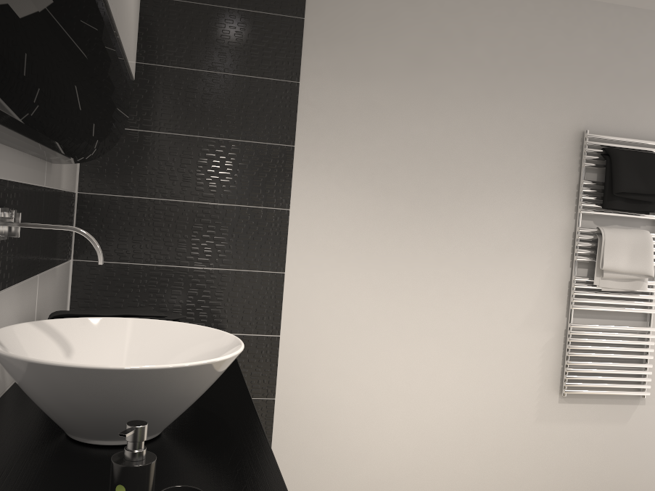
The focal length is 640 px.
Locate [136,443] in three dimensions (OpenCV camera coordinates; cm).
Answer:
(-27, 28, 90)

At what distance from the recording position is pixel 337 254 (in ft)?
9.48

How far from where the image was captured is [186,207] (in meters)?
2.72

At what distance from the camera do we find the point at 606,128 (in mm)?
3162

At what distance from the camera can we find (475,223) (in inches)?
119

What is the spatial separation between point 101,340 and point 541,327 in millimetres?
2196

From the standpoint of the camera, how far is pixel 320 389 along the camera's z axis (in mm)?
2904

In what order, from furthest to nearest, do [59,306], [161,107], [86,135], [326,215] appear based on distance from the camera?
[326,215]
[161,107]
[59,306]
[86,135]

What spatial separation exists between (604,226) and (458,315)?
2.85 ft

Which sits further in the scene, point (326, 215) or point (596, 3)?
point (596, 3)

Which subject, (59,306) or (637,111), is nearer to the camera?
(59,306)

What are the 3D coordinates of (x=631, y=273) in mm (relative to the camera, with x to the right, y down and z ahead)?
(1458, 135, 3127)

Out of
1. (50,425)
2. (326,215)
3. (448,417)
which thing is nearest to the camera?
(50,425)

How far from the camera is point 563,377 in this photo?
3.18m

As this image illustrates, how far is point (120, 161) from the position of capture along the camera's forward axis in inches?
104

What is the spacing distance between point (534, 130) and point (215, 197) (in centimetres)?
154

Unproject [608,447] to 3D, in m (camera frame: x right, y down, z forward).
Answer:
(1.40, 1.01, 3.25)

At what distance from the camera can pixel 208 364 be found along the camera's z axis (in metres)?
1.31

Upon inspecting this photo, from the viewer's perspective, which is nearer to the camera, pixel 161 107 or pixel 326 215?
pixel 161 107

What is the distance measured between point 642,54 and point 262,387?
2.43 metres

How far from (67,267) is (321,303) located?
1.08 meters

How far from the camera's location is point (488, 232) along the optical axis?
3050mm

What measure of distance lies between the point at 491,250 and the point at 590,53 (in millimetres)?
1074
